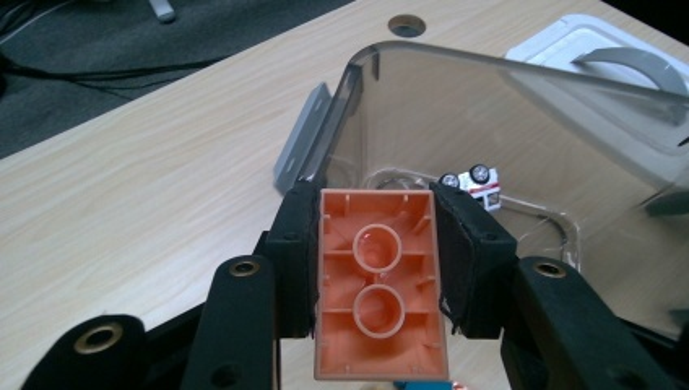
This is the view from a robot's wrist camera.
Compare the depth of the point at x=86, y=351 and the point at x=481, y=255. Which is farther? The point at x=481, y=255
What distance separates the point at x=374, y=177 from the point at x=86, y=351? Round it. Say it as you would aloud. Thirty centimetres
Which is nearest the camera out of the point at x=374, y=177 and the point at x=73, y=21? The point at x=374, y=177
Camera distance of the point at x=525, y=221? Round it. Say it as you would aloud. Thirty-two centimetres
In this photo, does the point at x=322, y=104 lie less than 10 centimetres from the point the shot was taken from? No
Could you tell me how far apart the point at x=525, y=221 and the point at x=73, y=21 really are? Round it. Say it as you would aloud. One hundred ninety centimetres
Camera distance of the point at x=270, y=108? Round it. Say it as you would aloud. Thirty-nine centimetres
